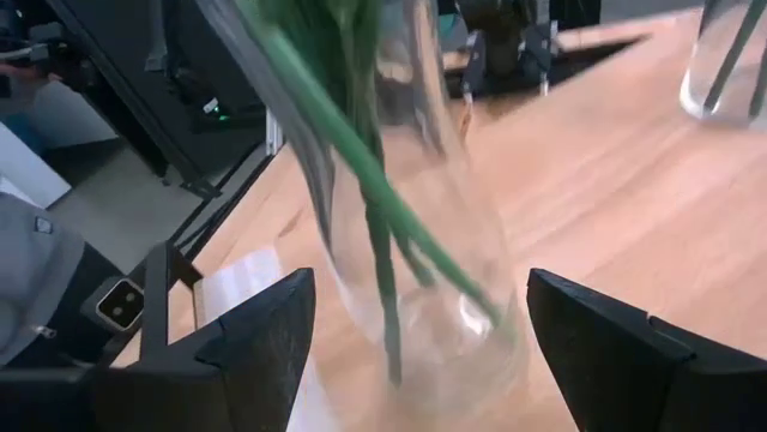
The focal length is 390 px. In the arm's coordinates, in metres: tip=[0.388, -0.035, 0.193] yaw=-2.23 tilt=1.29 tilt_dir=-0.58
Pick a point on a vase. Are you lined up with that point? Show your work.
Vase: pixel (725, 77)
Where the gripper would land if lowered straight down: (456, 375)
Error right in the picture: about 0.147 m
Error up in the picture: about 0.106 m
Picture right, in the arm's axes = (cos(yaw), sin(yaw)) = (cos(-2.23), sin(-2.23)) = (-0.612, -0.790)
Picture up, in the arm's axes = (-sin(yaw), cos(yaw)) = (0.790, -0.612)
Move = error right * picture right + error up * picture up = 0.147 * (-0.612, -0.790) + 0.106 * (0.790, -0.612) = (-0.006, -0.181) m
Target = tip + move = (0.388, -0.035) + (-0.006, -0.181) = (0.382, -0.216) m
Distance to move = sqrt((-0.006)^2 + (-0.181)^2) = 0.181 m
Lined up (within 0.02 m)? 0.181 >= 0.02, so no
